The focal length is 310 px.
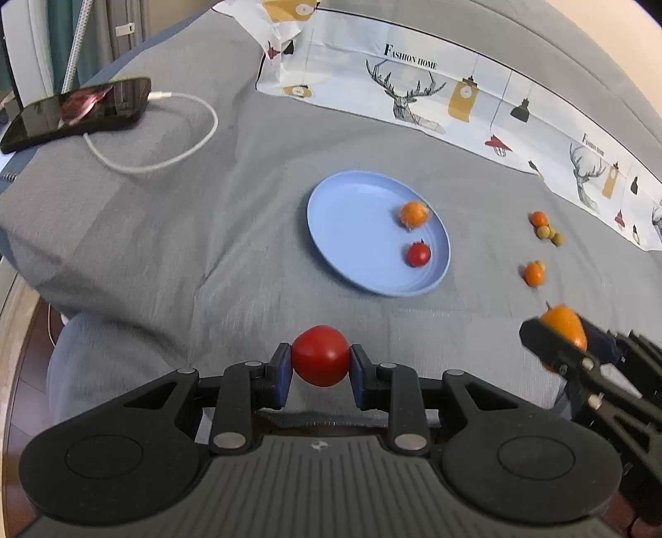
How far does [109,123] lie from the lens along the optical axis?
188 mm

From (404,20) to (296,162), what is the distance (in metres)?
0.44

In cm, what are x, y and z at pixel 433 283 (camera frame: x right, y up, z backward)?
(13.4, -0.8, -35.5)

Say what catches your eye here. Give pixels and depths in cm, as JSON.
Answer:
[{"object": "red tomato", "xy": [320, 355], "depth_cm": 13.1}]

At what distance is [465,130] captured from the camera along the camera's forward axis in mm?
612

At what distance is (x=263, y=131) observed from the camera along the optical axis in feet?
1.49

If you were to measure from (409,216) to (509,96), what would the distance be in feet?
1.72

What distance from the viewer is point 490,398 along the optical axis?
0.08 metres

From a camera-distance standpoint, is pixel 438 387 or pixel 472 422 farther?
pixel 438 387

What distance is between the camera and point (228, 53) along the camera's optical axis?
337 mm

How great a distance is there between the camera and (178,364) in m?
0.25

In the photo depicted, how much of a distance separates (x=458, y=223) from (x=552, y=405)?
32.2cm

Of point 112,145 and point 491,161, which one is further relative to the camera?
point 491,161

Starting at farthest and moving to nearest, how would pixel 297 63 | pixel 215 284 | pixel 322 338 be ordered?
pixel 297 63
pixel 215 284
pixel 322 338

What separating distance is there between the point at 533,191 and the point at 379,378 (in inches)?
27.10

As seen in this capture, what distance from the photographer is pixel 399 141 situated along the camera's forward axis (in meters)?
0.52

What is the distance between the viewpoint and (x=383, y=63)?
22.15 inches

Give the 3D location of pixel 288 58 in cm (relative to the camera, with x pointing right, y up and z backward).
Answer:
(-7.6, 48.8, -55.9)
